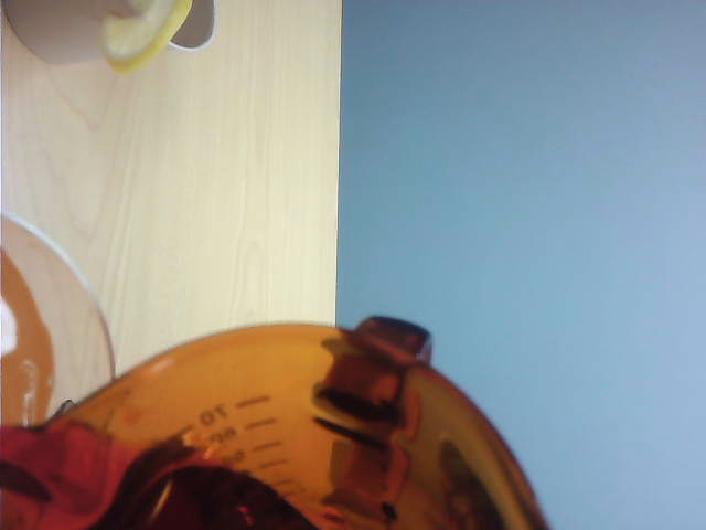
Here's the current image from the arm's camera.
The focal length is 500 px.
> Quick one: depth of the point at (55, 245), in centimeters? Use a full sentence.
Measured from the camera, the point at (55, 245) is 30.0 cm away.
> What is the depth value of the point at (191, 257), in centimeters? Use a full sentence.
The point at (191, 257) appears at a camera distance of 40.8 cm.
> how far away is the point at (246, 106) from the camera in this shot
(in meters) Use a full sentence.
The distance from the camera to the point at (246, 106) is 0.487 m.
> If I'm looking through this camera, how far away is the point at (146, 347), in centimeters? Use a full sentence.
The camera is separated from the point at (146, 347) by 36.1 cm.
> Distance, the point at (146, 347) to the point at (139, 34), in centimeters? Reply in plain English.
Straight-line distance, the point at (146, 347) to the point at (139, 34): 21.5 cm.
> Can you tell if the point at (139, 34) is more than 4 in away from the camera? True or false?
true
